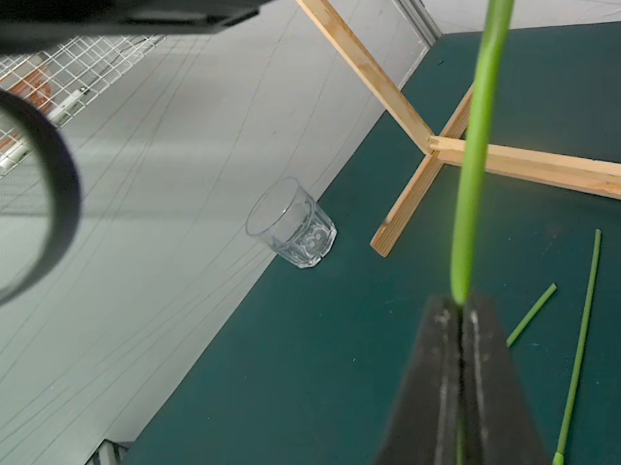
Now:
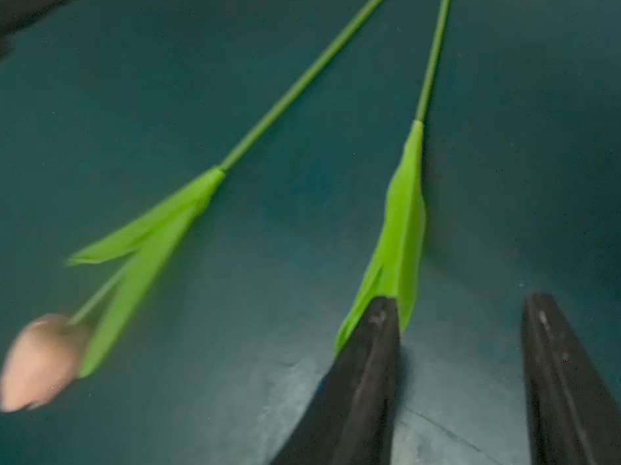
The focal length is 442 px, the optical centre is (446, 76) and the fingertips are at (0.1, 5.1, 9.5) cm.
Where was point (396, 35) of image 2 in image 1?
[545, 355]
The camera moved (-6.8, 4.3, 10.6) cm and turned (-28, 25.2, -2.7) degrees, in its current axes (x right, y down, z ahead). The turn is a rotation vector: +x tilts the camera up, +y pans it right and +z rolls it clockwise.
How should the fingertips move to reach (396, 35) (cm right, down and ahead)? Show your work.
In image 1: (545, 355)
Lens distortion: small, but non-square pixels can throw off triangulation
Estimated depth ≈ 31.8 cm
Right of the camera ≈ -3.6 cm
Down from the camera ≈ -2.7 cm
From the fingertips = (right, down, depth) - fingertips = (-3.6, -2.7, 31.8) - (0.1, 5.1, 9.5) = (-3.7, -7.8, 22.3) cm
If I closed now, would that point be between the fingertips? no
